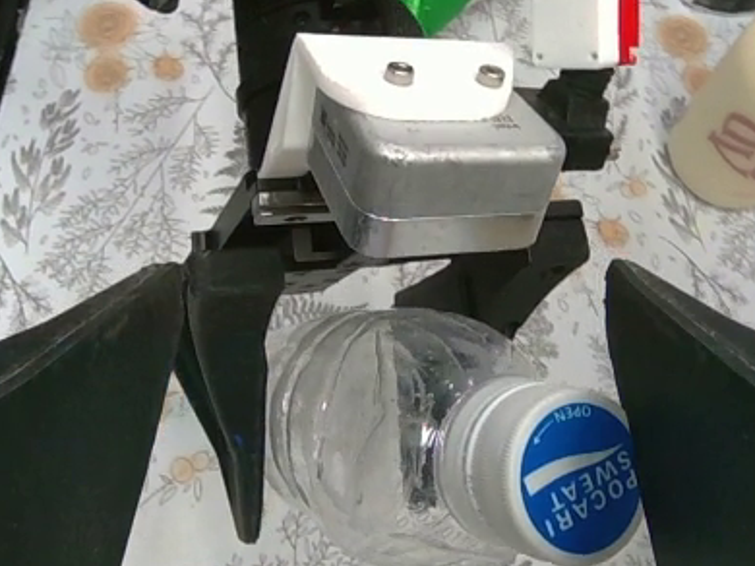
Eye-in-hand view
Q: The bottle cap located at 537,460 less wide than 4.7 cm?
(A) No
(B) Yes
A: (B)
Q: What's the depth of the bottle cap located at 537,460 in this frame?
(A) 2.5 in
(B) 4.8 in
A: (B)
